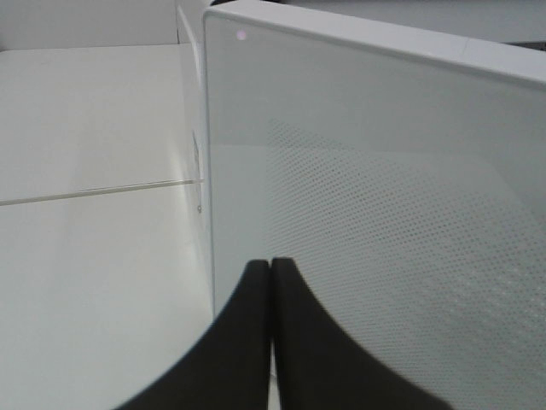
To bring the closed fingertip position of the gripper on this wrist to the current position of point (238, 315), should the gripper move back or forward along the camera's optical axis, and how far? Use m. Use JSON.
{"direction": "back", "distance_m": 0.033}

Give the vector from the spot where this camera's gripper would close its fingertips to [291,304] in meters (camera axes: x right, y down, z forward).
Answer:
(0.004, -0.006, -0.029)

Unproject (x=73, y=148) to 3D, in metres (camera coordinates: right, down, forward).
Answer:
(-0.293, -0.057, 0.628)

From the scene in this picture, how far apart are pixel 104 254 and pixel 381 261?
33.0 cm

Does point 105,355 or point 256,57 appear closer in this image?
point 256,57

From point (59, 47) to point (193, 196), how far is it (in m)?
0.582

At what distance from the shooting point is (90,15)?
33.24 inches

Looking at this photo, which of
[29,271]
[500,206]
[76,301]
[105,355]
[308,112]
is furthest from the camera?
[29,271]

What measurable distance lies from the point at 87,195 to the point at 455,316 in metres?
0.470

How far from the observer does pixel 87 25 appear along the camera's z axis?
85.6 cm

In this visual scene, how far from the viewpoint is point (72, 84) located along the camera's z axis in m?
0.829

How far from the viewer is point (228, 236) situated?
27.1cm

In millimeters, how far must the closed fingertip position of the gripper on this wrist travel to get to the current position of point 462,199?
88

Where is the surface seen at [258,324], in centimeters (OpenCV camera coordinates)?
(-0.3, 2.8, 8.6)

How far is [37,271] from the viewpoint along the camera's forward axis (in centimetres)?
41.8

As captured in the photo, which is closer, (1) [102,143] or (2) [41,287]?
(2) [41,287]

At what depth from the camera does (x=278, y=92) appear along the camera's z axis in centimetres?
19.0

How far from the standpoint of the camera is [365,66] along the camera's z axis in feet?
0.525

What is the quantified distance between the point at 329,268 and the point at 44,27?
2.826ft

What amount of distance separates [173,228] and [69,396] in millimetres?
201

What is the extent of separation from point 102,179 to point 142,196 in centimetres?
6.9

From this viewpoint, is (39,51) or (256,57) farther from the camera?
(39,51)

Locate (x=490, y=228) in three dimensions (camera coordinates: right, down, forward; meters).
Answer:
(0.083, 0.016, 0.161)

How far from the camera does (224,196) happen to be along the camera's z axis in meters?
0.252

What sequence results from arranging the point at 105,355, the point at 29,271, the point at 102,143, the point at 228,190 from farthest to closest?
1. the point at 102,143
2. the point at 29,271
3. the point at 105,355
4. the point at 228,190

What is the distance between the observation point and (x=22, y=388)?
315mm

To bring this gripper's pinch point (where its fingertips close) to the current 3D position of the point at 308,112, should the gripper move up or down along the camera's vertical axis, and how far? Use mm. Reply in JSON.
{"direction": "up", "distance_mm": 64}
